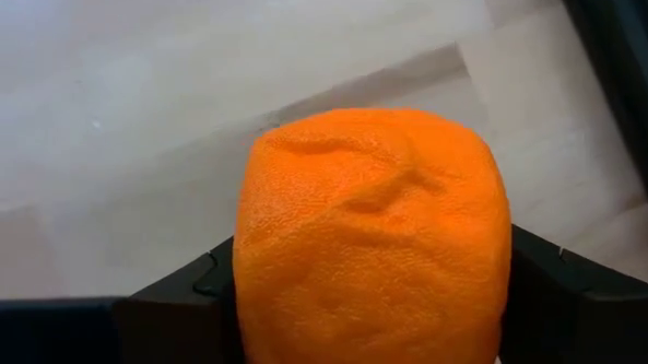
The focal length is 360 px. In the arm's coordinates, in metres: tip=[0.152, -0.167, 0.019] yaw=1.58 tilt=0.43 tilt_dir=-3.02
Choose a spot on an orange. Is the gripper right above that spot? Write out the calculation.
Orange: pixel (372, 238)
Where the gripper would land: (382, 225)
Offset right in the picture: about -0.003 m
Offset up in the picture: about 0.001 m
Picture right, in the arm's axes = (cos(yaw), sin(yaw)) = (cos(1.58), sin(1.58)) = (-0.009, 1.000)
Picture up, in the arm's axes = (-sin(yaw), cos(yaw)) = (-1.000, -0.009)
Move = offset right * picture right + offset up * picture up = -0.003 * (-0.009, 1.000) + 0.001 * (-1.000, -0.009) = (-0.001, -0.003) m
Target = tip + move = (0.152, -0.167) + (-0.001, -0.003) = (0.151, -0.170) m
Distance to move = sqrt((-0.001)^2 + (-0.003)^2) = 0.003 m
Lined up (within 0.02 m)? 0.003 < 0.02, so yes
